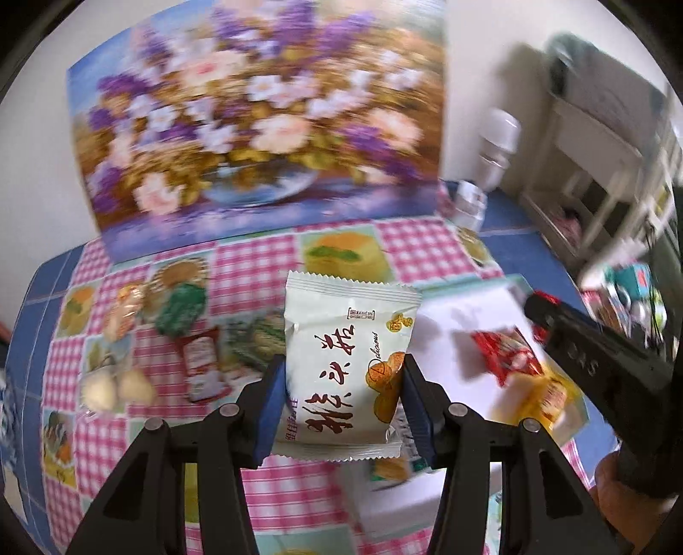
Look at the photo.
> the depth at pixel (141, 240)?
~0.337 metres.
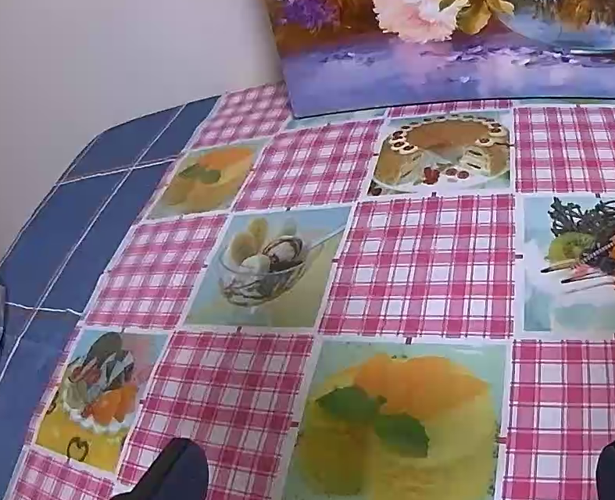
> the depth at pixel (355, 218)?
~0.371 metres.
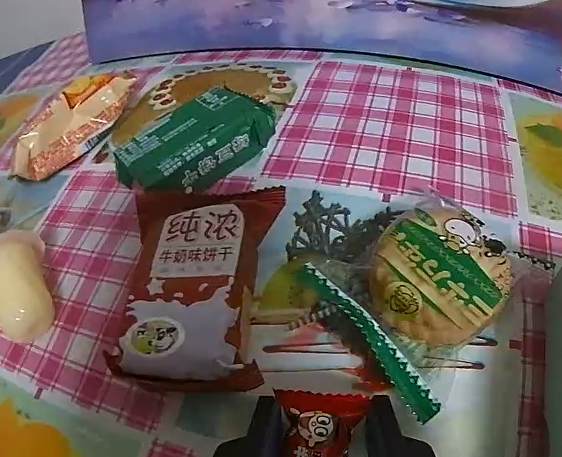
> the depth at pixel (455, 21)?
~0.230 metres.
